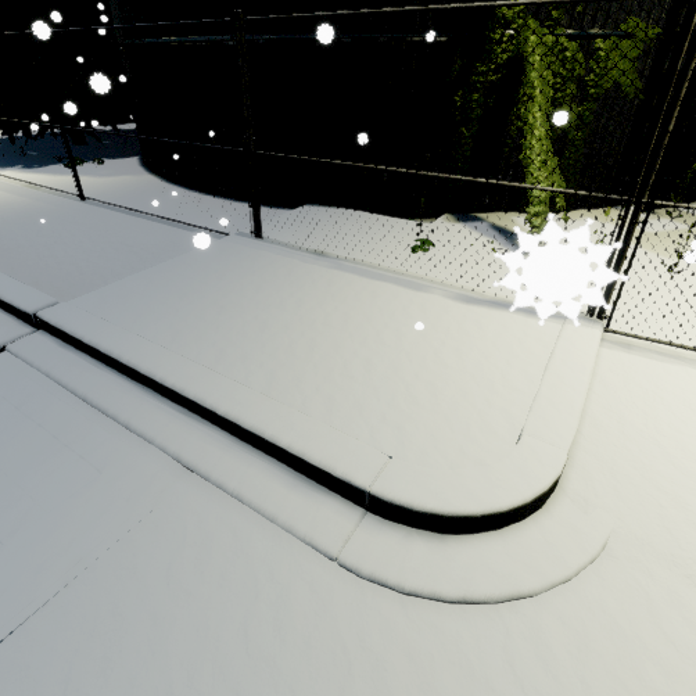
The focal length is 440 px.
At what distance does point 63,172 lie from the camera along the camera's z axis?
11310 millimetres

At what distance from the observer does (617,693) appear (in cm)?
242

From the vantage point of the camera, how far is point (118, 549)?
2.93m

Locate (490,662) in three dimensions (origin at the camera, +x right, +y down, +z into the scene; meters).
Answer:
(0.74, 1.64, 2.50)

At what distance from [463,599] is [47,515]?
2812mm

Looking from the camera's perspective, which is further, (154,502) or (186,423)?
(186,423)

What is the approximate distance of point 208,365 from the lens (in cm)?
414

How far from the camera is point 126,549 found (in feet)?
9.61

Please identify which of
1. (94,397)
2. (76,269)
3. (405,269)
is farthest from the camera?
(76,269)

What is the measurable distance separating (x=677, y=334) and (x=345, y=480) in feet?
13.8

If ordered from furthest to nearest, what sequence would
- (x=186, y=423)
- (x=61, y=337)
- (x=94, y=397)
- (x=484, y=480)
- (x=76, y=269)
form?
(x=76, y=269), (x=61, y=337), (x=94, y=397), (x=186, y=423), (x=484, y=480)

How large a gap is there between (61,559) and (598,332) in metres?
4.98

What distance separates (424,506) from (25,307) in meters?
4.88

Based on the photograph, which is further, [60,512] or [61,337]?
[61,337]

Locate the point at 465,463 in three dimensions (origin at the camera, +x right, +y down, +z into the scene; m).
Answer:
(0.82, 0.80, 3.23)

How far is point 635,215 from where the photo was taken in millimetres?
4237

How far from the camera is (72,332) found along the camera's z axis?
4.52 m

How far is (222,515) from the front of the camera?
315cm

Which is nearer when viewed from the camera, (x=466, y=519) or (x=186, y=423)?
(x=466, y=519)

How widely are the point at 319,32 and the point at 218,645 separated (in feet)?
14.5

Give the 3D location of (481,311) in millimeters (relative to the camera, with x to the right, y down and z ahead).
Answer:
(1501, -435, 5062)

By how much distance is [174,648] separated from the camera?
8.13 feet

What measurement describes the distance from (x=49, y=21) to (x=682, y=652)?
18686 millimetres
